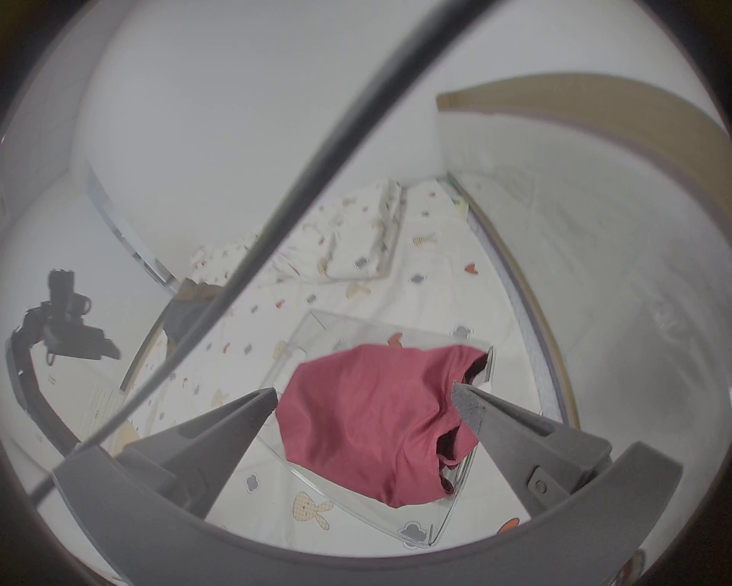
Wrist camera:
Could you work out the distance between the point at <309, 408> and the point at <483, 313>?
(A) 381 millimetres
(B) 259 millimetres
A
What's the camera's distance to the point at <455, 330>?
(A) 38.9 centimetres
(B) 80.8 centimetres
A
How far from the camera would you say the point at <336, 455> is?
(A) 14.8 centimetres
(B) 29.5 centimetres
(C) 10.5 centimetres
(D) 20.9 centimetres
D
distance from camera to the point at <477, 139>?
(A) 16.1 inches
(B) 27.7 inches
A
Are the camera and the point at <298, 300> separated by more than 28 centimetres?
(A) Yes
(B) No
A
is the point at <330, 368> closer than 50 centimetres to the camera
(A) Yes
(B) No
A
